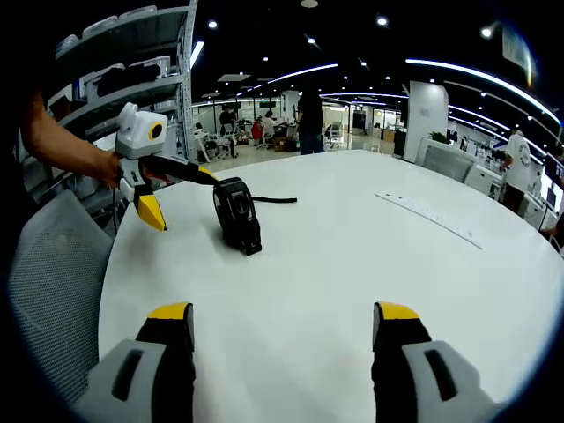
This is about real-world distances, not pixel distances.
How far would I have to move to get from the point at (138, 313) to the point at (264, 200) in a straight line?

0.309 metres

How far would I have to move to get from the point at (330, 228) to the point at (329, 268) in a straight line?

0.090 metres

How far would I have to move to get from the point at (251, 334) to the point at (322, 174) in a straight line?

0.491 metres

Depth to the point at (329, 268), please.

0.219 metres

